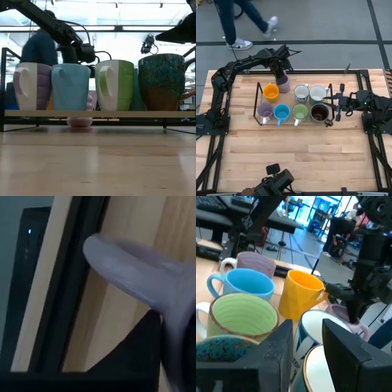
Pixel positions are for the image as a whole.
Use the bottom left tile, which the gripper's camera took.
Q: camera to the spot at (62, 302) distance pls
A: Around 18.7 cm.
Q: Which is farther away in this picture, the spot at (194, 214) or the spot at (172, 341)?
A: That's the spot at (194, 214).
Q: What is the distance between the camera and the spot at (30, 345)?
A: Depth: 20.0 cm.
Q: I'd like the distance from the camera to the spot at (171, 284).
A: It's 9.0 cm away.
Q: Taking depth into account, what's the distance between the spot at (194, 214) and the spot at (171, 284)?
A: I'd say 9.9 cm.
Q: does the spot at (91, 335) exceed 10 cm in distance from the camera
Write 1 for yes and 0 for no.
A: 1
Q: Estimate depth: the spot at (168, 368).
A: It's about 9.0 cm away.
